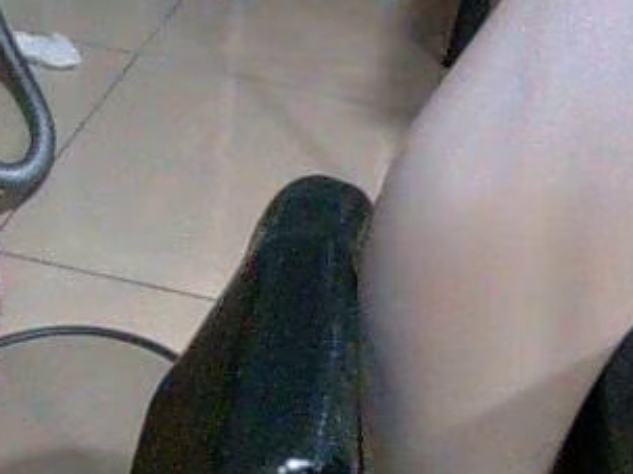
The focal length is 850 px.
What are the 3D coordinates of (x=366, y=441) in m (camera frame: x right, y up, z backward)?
(0.004, -0.016, -0.071)

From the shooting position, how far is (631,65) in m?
0.05

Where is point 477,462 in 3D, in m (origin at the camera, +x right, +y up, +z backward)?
(0.013, -0.018, -0.068)

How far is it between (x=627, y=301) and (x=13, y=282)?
3.246 ft

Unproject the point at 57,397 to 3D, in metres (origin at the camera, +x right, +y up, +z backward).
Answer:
(-0.199, -0.122, -0.683)

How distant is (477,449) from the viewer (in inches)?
2.67

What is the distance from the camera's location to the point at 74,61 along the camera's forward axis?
1.30 m

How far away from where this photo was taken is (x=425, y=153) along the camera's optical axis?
0.06m

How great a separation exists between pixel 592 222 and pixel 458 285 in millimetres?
11

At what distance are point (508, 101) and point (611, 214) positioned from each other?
0.01 m

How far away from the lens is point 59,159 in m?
1.14

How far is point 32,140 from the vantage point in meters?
1.13

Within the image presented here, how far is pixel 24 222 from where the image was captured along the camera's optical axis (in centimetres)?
105.3

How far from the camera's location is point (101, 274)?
99.8 centimetres

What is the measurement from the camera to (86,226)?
105.4cm

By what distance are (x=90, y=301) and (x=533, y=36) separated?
952 millimetres

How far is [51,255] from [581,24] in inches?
39.94
